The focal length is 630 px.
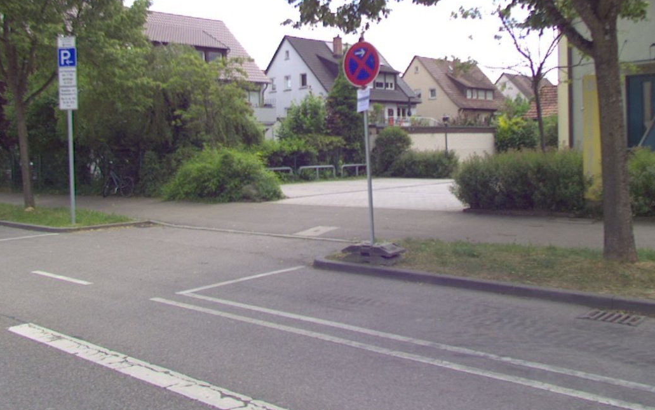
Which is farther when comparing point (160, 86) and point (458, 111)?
point (458, 111)

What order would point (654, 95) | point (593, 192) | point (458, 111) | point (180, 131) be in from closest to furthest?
point (593, 192)
point (654, 95)
point (180, 131)
point (458, 111)

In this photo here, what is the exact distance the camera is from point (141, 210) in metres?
17.0

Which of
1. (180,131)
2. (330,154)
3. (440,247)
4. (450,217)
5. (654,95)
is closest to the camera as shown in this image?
(440,247)

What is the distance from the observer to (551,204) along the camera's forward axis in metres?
11.9

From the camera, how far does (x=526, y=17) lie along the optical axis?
1014cm

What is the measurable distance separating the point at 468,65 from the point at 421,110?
5639 cm

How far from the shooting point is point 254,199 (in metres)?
16.9

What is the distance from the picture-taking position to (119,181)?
20.5 metres

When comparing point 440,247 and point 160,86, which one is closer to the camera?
point 440,247

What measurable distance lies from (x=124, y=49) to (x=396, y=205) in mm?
10151

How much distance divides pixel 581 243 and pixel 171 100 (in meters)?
14.3

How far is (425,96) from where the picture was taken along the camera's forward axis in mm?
66352

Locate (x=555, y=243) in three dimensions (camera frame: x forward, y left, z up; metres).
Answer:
(8.83, -3.10, -0.49)

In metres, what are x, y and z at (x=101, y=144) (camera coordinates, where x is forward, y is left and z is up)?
(22.25, 8.07, 2.08)

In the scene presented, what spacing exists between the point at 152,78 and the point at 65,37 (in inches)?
161

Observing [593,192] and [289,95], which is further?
[289,95]

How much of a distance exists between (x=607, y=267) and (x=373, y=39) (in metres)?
4.04

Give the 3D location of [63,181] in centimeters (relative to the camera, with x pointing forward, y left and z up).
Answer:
(2397, 1012, 87)

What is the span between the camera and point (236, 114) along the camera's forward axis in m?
22.2

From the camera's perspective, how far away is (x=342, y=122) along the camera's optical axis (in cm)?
2799

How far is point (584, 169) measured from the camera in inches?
462

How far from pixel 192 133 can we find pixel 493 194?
43.3ft
